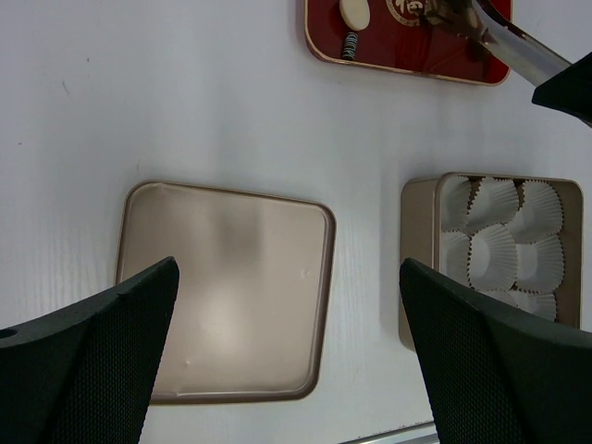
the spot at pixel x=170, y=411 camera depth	30.9 cm
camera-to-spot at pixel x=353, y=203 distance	36.1 cm
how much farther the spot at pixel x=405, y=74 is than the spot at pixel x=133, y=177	7.7 cm
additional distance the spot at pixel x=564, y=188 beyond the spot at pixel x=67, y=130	10.4 cm
